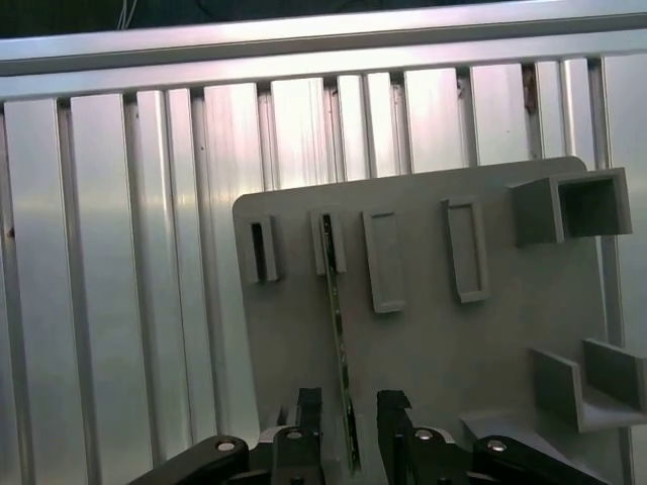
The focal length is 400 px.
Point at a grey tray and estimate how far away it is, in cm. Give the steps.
Position in the image: (435, 374)
Edges: (252, 351), (602, 319)
Size in pixels = sqrt((602 - 252)^2 + (351 - 319)^2) = 351 px
Physical size ≈ 20.4 cm
Depth = focal length * physical size / size in pixels = 400 * 20.4 / 351 = 23.2 cm
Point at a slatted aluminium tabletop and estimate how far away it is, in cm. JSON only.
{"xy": [121, 252], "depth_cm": 23.7}
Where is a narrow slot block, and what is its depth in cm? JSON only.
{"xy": [330, 244], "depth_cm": 21.1}
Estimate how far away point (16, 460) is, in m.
0.236
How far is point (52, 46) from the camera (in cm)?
23.4
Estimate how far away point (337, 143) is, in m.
0.238
